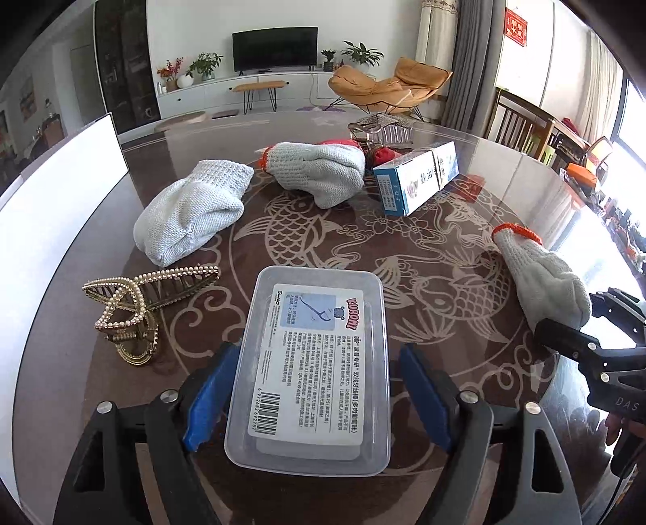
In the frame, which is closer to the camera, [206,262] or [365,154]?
[206,262]

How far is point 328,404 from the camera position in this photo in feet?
0.261

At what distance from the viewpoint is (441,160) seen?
0.197 metres

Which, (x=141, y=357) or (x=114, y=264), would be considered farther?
(x=114, y=264)

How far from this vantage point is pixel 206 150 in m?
0.280

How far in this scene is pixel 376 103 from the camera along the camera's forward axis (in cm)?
127.3

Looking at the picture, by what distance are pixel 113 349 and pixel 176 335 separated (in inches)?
2.01

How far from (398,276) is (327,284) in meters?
0.068

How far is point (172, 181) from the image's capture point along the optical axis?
231 millimetres

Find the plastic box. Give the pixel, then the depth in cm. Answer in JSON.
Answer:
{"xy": [311, 364], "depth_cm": 8.8}

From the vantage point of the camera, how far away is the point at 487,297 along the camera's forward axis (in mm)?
148

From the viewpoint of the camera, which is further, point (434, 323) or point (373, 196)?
point (373, 196)

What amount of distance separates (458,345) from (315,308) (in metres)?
0.091

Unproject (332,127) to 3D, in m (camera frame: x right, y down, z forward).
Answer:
(0.024, -0.239, 0.333)

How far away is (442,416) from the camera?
2.52 inches

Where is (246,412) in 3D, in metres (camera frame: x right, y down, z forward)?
(-0.025, 0.047, 0.077)

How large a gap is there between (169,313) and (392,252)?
15.4 cm

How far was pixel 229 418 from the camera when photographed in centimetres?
7.7
